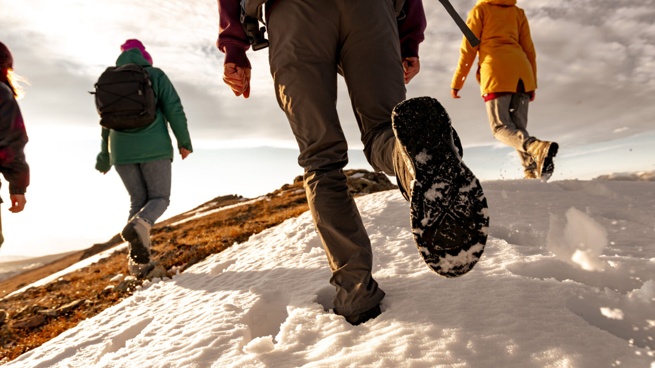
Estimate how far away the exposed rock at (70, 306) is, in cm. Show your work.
Endpoints: (56, 311), (85, 299)
Real size ≈ 31.3 cm
Size in the image = √((85 - 56)² + (311 - 299)²) = 31 px
Focal length ≈ 340 px
Depth = focal length × real size / size in the image = 340 × 31.3 / 31 = 343.3 cm
